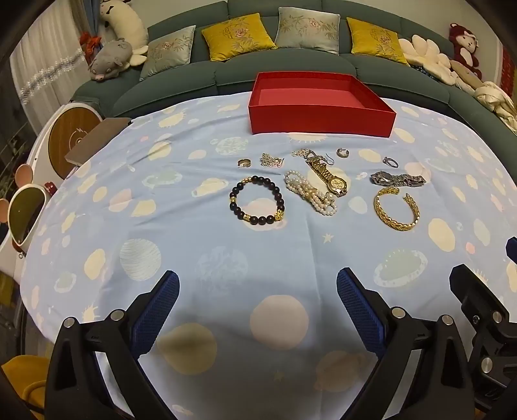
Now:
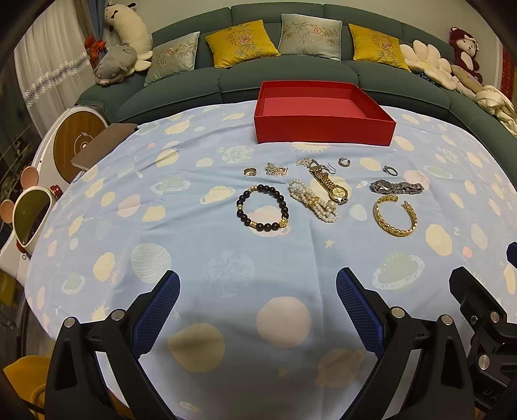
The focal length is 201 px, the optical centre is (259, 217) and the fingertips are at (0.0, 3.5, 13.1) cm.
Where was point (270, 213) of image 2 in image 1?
[265, 206]
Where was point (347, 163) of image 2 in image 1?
[346, 154]
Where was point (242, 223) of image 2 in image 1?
[236, 216]
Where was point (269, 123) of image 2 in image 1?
[264, 113]
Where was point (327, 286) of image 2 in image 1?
[325, 284]
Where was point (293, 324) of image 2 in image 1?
[289, 324]
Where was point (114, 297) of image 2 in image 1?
[103, 296]
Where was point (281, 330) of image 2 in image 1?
[276, 330]
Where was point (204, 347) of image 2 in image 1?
[196, 348]
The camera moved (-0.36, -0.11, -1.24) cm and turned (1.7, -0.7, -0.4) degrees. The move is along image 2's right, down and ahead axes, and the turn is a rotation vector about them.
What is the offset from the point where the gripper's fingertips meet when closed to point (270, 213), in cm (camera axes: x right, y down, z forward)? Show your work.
Match in image 1: (265, 206)
Lens distortion: small
With the camera's turn undone = (265, 206) rotated by (-1.7, 0.7, 0.4) degrees = (268, 212)
Shift in x = 268 − 270 = -2 px, too small to triangulate
Depth ≈ 22.5 cm
Right of the camera = (x − centre x) × depth / focal length = (270 − 259) × 22.5 / 201 = 1.2 cm
Down from the camera = (y − centre y) × depth / focal length = (213 − 217) × 22.5 / 201 = -0.4 cm
From the fingertips = (right, down, depth) − fingertips = (1.2, -0.4, 22.5) − (0.0, 3.5, 13.1) = (1.2, -3.9, 9.4) cm
Would the fingertips close on that exact spot? no
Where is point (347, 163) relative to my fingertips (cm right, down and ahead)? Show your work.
Match in image 1: (346, 154)
Lens distortion: too large to triangulate
Depth ≈ 26.6 cm
Right of the camera ≈ 12.8 cm
Down from the camera ≈ -7.8 cm
From the fingertips = (right, down, depth) − fingertips = (12.8, -7.8, 26.6) − (0.0, 3.5, 13.1) = (12.8, -11.3, 13.5) cm
Would the fingertips close on that exact spot? no
